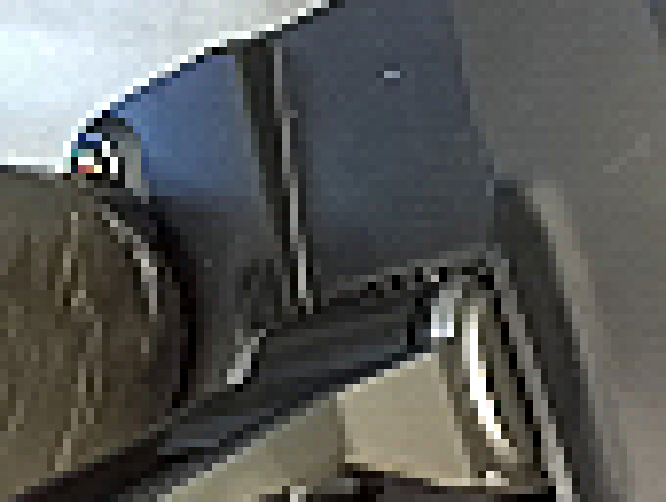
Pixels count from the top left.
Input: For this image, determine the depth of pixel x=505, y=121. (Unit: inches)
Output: 17.5 in.
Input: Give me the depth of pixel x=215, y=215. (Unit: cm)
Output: 60.0 cm.
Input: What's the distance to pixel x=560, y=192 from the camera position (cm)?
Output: 42.3 cm.
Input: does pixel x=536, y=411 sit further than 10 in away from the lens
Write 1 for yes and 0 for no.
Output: 1
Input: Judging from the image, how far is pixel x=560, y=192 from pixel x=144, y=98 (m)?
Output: 0.390 m.
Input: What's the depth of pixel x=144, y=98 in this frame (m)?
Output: 0.646 m.
